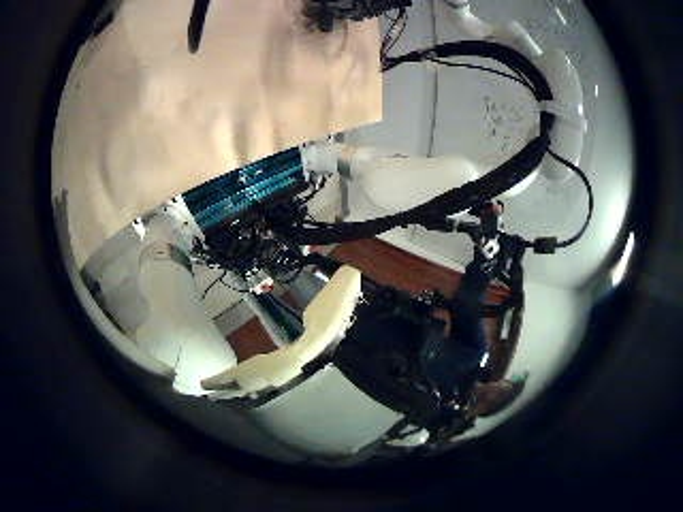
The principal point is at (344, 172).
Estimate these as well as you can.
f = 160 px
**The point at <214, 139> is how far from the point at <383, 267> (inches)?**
59.7

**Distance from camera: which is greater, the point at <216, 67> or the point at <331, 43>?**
point at <331, 43>

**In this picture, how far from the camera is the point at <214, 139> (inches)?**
9.5

